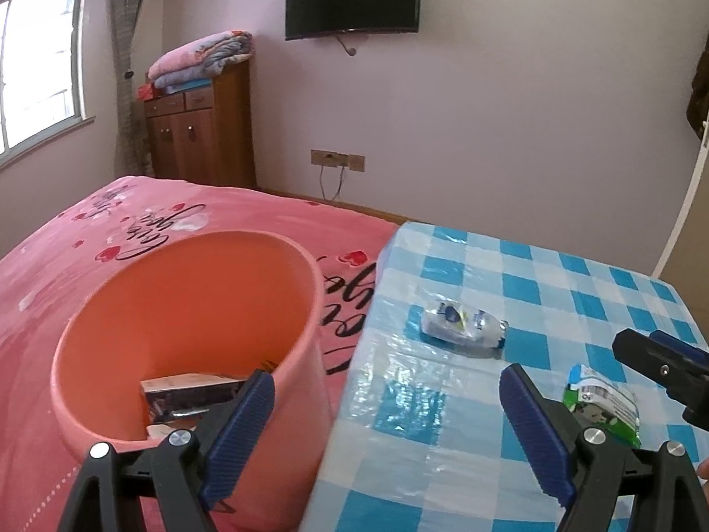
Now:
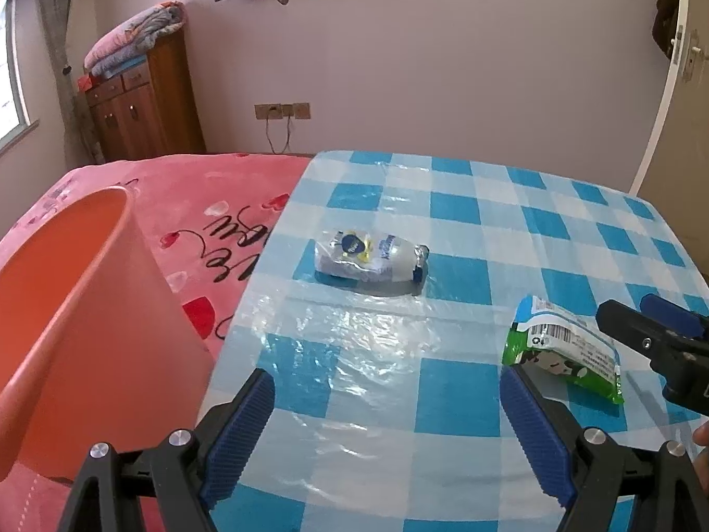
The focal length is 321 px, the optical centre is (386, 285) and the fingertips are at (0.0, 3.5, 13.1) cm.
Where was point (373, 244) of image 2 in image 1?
[467, 316]
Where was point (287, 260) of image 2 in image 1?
[394, 320]
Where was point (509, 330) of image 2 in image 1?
[565, 389]
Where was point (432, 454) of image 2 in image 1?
[513, 474]
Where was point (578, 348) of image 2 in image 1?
[612, 403]
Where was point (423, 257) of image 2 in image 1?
[505, 330]
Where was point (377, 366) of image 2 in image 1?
[472, 409]
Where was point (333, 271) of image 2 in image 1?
[438, 335]
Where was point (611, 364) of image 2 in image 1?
[633, 416]
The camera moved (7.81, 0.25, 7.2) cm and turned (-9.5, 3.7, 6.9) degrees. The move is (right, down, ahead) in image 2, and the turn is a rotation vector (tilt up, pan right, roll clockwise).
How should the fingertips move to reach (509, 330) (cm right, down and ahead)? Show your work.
Same point in image 1: (565, 389)
Lens distortion: too large to triangulate
Depth by eye ≈ 22.3 cm
Right of the camera ≈ 9.1 cm
Down from the camera ≈ 3.3 cm
From the fingertips = (right, down, depth) - fingertips = (9.1, 3.3, 22.3) - (0.0, 3.5, 13.1) = (9.1, -0.2, 9.2) cm
Between the fingers? no
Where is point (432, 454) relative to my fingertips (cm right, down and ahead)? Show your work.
Same point in image 1: (513, 474)
Lens distortion: too large to triangulate
Depth by eye ≈ 17.6 cm
Right of the camera ≈ 2.9 cm
Down from the camera ≈ 10.4 cm
From the fingertips = (right, down, depth) - fingertips = (2.9, 10.4, 17.6) - (0.0, 3.5, 13.1) = (2.9, 6.9, 4.5) cm
Between the fingers? no
